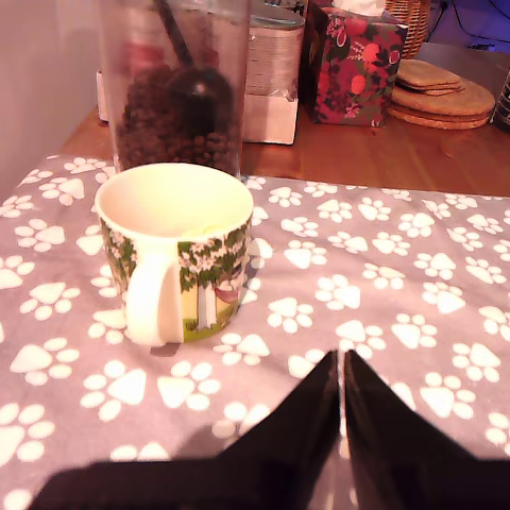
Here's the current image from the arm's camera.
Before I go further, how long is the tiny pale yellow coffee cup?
10.7 cm.
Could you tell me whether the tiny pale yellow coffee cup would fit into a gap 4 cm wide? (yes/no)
No.
